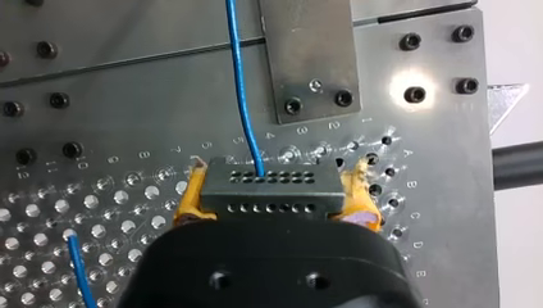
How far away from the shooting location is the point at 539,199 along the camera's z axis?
277 millimetres

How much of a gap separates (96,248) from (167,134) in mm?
91

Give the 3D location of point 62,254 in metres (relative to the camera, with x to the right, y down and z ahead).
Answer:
(-0.139, 0.064, 0.257)

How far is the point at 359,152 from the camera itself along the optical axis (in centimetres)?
23.8

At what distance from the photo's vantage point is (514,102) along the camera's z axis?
0.245 metres

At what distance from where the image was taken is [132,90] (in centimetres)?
23.5

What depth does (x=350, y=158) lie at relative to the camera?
239mm

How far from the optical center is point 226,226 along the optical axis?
8.2 cm

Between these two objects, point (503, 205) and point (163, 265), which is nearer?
point (163, 265)

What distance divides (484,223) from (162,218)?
20.6 cm

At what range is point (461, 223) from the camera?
0.244 m

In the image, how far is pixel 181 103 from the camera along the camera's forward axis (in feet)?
0.773

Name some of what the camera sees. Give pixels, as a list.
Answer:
- blue cable [240,82]

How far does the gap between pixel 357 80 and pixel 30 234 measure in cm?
23.3

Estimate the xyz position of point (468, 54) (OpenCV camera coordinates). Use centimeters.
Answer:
(11.5, -6.1, 22.5)

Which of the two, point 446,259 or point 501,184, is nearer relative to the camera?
point 446,259

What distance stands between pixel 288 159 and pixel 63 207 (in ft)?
0.489
